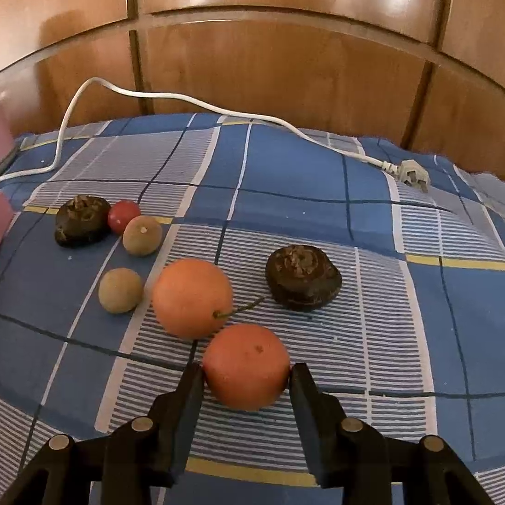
Q1. Does the red fruit at (122, 211) lie within pixel columns 0 to width / 2?
A1. yes

Q2. To slide the red fruit at (122, 211) toward the dark wrinkled fruit at (302, 278), which way should I push it, right or left, from the camera's view?
A2. right

